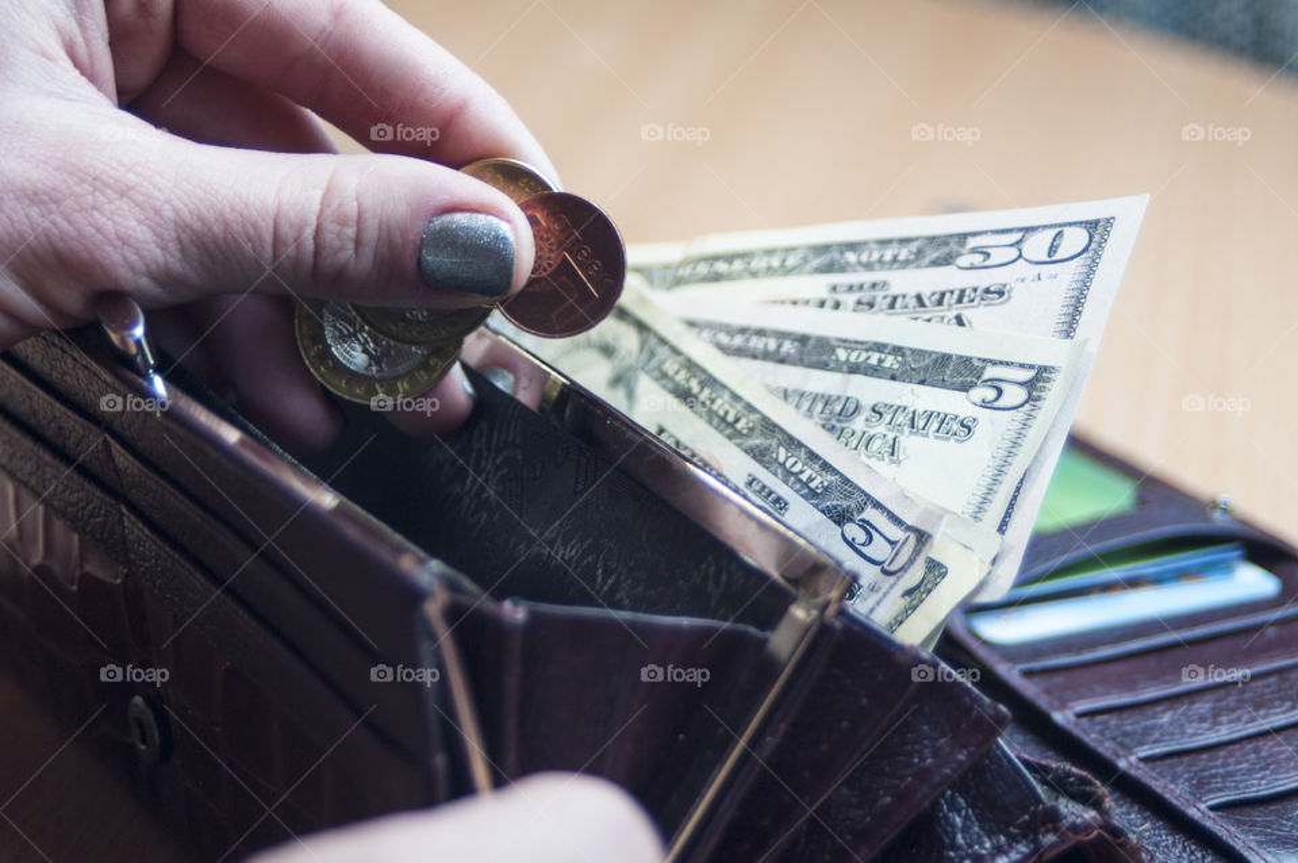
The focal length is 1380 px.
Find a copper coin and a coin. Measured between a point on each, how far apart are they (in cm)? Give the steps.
Copper coin: at (568, 267), depth ≈ 20.1 cm
Coin: at (367, 356), depth ≈ 20.3 cm
Offset in the image plane ≈ 3.2 cm
Depth offset = 20.3 - 20.1 = 0.2 cm
Distance = √(offset in the image plane² + depth offset²) = √(3.2² + 0.2²) = 3.2 cm
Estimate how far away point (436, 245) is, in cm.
17.2
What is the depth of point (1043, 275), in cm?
22.4
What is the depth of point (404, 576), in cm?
13.1
